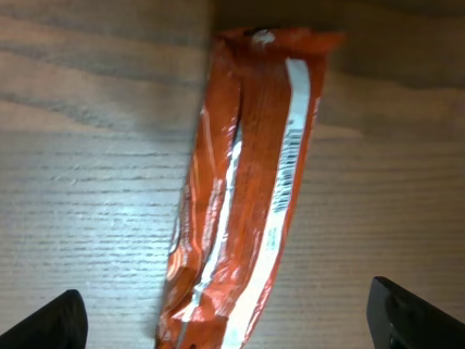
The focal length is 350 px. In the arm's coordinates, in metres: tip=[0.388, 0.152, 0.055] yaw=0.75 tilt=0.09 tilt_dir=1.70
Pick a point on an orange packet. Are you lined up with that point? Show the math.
Orange packet: at (269, 61)
Going straight down, the gripper lands at: (211, 243)
Error right in the picture ~ 0.018 m
Error up in the picture ~ 0.064 m
Picture right, in the arm's axes = (cos(yaw), sin(yaw)) = (cos(0.75), sin(0.75)) = (0.732, 0.682)
Picture up, in the arm's axes = (-sin(yaw), cos(yaw)) = (-0.682, 0.732)
Move = error right * picture right + error up * picture up = 0.018 * (0.732, 0.682) + 0.064 * (-0.682, 0.732) = (-0.030, 0.059) m
Goal = tip + move = (0.388, 0.152) + (-0.030, 0.059) = (0.358, 0.211) m
Distance to move = sqrt((-0.030)**2 + 0.059**2) = 0.066 m
Lined up (within 0.02 m)? 0.066 >= 0.02, so no
